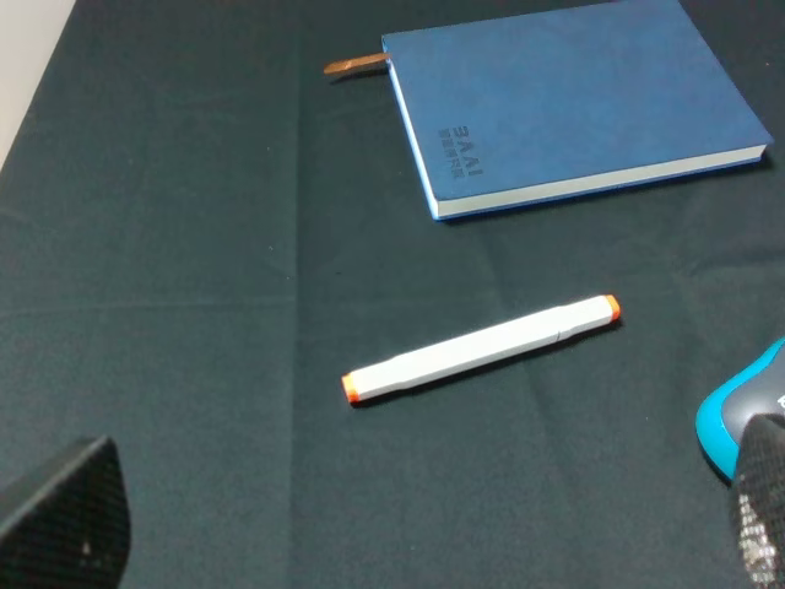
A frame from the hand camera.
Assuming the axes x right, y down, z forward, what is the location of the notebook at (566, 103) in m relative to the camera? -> (0.105, -0.122, 0.468)
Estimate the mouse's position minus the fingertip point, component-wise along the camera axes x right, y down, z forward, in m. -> (0.157, 0.012, 0.216)
